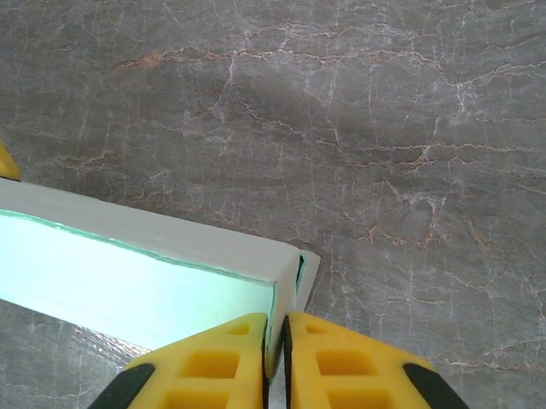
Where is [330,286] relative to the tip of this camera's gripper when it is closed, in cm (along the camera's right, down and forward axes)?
(3.2, 1.5, 10.4)

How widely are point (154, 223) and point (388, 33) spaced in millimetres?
192

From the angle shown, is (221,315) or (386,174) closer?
(221,315)

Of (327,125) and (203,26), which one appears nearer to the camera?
(327,125)

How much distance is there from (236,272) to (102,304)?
51mm

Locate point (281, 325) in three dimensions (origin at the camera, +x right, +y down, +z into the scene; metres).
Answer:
(0.001, 0.033, 0.088)

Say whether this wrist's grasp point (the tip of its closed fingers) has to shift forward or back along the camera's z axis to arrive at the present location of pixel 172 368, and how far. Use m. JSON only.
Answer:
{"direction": "back", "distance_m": 0.031}

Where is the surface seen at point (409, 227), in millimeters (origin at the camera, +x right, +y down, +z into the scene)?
(78, 15, 195)

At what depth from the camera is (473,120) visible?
0.198 meters

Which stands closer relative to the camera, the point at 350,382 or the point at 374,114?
the point at 350,382

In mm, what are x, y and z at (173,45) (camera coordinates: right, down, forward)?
(-73, -111, 236)

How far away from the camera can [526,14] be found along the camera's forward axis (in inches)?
7.96

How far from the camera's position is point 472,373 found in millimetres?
180

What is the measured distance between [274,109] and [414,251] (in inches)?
4.86

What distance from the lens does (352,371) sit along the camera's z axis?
71 millimetres

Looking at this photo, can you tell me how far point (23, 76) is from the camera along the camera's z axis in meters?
0.251

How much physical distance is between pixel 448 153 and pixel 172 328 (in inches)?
7.02

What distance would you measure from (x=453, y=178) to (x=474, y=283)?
6.1 cm

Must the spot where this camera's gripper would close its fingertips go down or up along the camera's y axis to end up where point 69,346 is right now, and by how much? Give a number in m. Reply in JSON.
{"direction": "down", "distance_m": 0.059}

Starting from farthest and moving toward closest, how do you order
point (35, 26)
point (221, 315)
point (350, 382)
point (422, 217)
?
point (35, 26), point (422, 217), point (221, 315), point (350, 382)

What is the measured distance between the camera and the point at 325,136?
0.210 m

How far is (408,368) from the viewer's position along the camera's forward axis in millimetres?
61

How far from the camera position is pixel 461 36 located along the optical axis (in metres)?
0.206

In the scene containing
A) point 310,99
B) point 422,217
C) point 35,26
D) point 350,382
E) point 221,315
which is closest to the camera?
point 350,382

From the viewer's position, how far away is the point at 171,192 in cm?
22.0

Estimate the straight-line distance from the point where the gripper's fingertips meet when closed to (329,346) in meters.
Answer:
0.026

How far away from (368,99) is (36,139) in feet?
0.778
